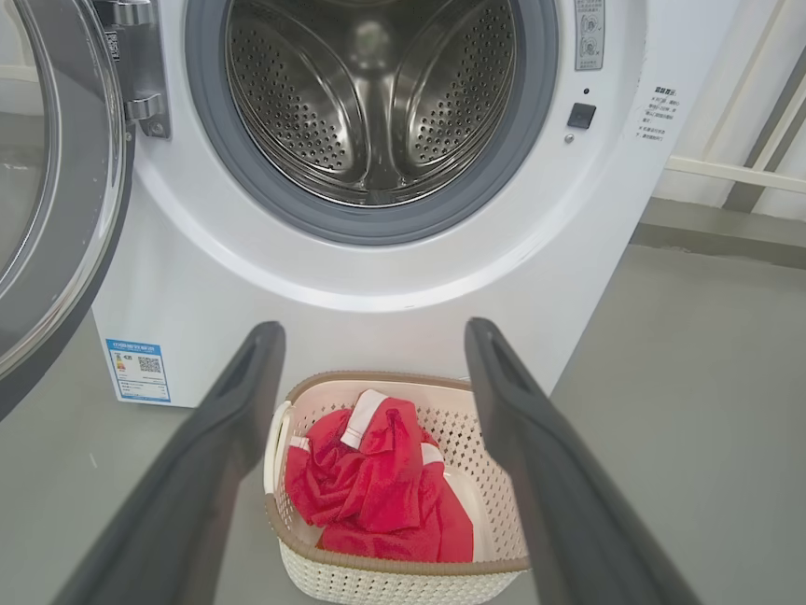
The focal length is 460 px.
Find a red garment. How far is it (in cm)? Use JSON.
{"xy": [367, 486], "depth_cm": 45.9}
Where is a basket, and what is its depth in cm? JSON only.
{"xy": [338, 578], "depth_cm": 38.9}
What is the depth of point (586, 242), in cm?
49.5
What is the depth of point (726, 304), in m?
1.069
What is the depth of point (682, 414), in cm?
76.1
